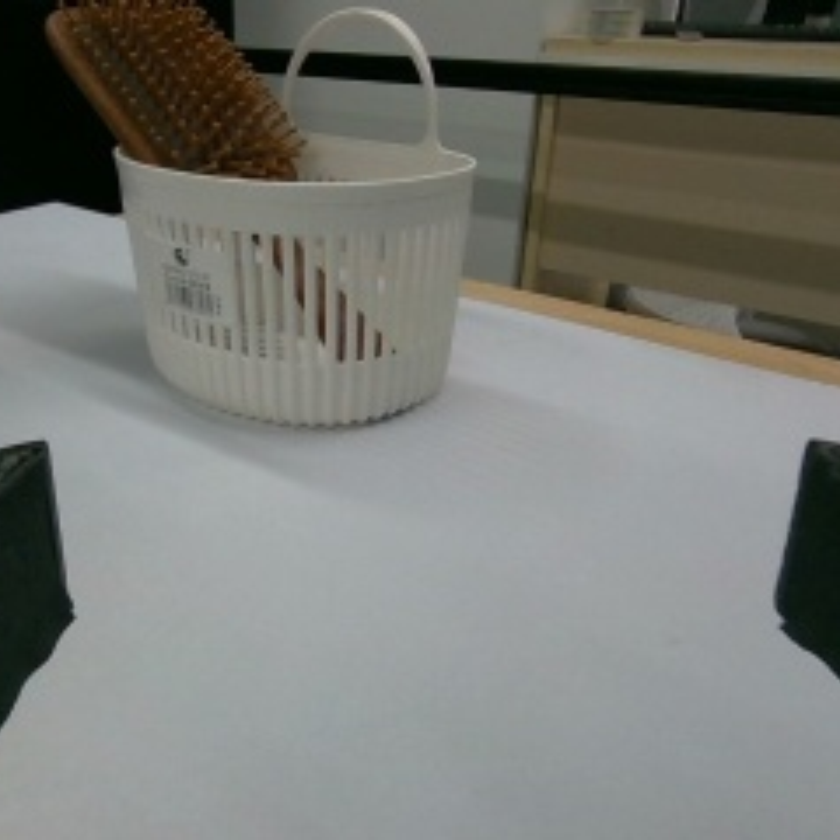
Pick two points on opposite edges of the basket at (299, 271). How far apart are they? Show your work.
Actual size ~ 13.8 cm
Edges: (136, 257), (469, 194)
Size in the image = sqrt((469 - 136)**2 + (257 - 194)**2) = 339 px
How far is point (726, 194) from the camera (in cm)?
129.1
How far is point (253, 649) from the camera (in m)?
0.207
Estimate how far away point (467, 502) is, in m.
0.271
